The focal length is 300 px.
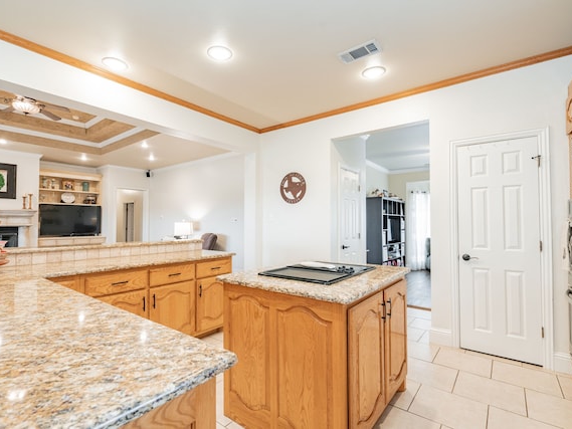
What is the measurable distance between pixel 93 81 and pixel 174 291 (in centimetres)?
201

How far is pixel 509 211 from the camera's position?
106 inches

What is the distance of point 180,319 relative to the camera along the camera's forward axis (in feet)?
9.48

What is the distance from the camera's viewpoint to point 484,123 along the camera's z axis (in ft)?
9.25

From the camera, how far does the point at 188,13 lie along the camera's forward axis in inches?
78.3

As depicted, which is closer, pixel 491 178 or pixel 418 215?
pixel 491 178

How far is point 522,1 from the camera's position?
1.95m

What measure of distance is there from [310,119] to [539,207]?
100 inches

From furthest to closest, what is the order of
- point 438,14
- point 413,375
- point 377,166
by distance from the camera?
point 377,166, point 413,375, point 438,14

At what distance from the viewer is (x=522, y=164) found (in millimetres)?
2649

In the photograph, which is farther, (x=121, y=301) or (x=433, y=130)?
(x=433, y=130)

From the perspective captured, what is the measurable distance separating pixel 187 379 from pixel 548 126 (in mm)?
3235

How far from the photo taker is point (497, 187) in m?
2.76

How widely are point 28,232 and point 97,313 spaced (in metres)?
6.27

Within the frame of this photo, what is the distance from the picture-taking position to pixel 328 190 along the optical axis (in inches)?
149

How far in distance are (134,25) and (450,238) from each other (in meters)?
3.19

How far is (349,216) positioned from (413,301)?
168 centimetres

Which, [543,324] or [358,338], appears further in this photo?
[543,324]

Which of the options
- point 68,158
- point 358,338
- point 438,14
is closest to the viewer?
point 358,338

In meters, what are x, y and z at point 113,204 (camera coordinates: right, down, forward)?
(-4.04, -0.23, 6.94)

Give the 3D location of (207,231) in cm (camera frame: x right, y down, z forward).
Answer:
(-169, 37, 642)

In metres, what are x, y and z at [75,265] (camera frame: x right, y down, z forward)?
(-1.70, 0.41, 2.39)

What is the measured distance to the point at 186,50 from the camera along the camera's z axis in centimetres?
239
